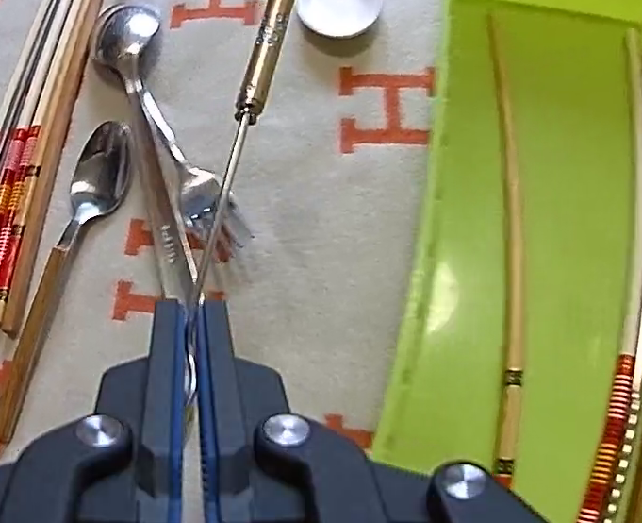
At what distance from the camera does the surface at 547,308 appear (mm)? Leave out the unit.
206
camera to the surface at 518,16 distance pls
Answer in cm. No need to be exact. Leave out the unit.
25
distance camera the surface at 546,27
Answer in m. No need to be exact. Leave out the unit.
0.24
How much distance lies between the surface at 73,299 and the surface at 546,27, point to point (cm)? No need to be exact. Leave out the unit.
25
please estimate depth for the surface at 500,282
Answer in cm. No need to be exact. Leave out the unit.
21
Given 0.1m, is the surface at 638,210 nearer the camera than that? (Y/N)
N
